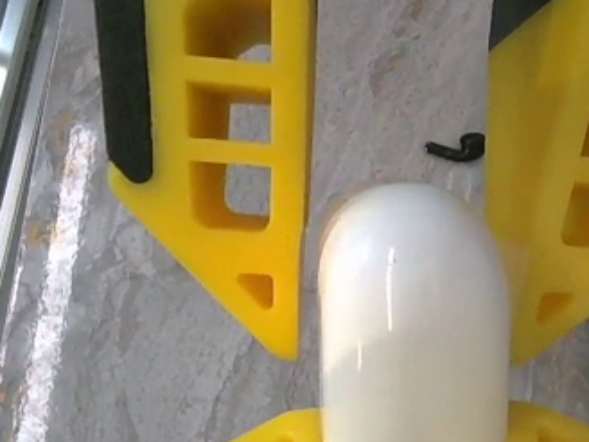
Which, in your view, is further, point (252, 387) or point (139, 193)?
point (252, 387)

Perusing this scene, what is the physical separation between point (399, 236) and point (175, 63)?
0.132 feet

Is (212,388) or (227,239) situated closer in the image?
(227,239)

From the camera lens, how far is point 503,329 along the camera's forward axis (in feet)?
0.260

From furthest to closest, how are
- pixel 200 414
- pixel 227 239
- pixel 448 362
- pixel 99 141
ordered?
pixel 99 141
pixel 200 414
pixel 227 239
pixel 448 362

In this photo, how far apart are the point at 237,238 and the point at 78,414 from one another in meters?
0.252

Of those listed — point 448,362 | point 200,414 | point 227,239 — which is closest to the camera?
point 448,362

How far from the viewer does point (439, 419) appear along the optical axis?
2.99 inches

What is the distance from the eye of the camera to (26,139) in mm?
365

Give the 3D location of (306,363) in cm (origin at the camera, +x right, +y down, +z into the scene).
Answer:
(0.6, 6.5, 33.0)

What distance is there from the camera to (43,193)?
356mm

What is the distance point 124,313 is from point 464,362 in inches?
11.00

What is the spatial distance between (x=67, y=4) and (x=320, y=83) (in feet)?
0.461

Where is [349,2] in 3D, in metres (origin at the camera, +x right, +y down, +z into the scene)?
(0.031, -0.122, 0.388)

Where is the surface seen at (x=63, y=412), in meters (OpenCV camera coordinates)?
(-0.097, 0.082, 0.325)

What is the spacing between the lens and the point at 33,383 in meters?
0.329

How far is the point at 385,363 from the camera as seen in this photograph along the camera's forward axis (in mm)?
76

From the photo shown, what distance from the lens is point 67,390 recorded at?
0.328m

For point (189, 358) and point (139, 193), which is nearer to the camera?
point (139, 193)

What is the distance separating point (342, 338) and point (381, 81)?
310 mm

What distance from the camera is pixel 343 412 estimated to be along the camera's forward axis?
0.079 metres

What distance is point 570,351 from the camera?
329mm

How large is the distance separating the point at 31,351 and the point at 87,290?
3.4cm
